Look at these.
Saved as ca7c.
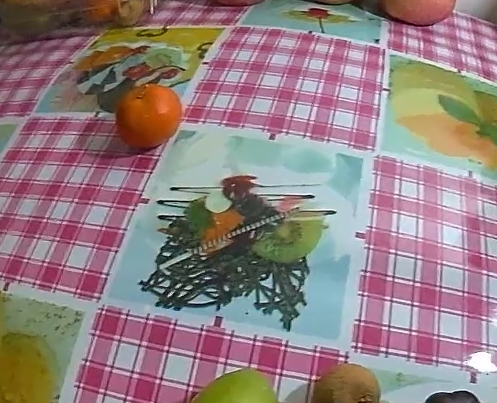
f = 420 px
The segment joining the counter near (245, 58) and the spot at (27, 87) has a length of 0.178 meters.
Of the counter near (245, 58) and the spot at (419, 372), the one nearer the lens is the spot at (419, 372).
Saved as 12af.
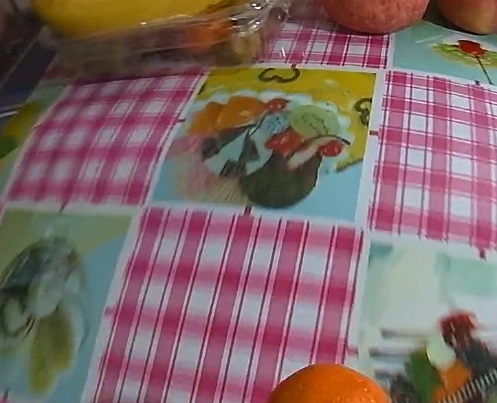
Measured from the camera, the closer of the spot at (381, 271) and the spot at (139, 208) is the spot at (381, 271).
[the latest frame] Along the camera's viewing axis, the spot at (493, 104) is 0.237 meters out.
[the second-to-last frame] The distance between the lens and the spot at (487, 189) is 0.231 meters.
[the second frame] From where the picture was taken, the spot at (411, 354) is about 0.171 meters away.
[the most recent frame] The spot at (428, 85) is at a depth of 0.252 meters.
